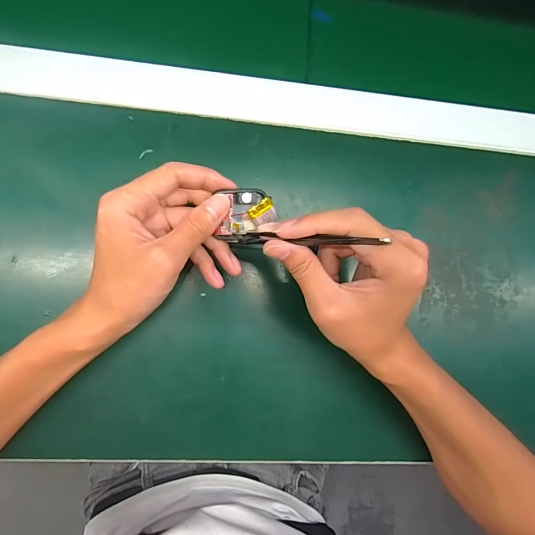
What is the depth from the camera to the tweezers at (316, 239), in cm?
23.8
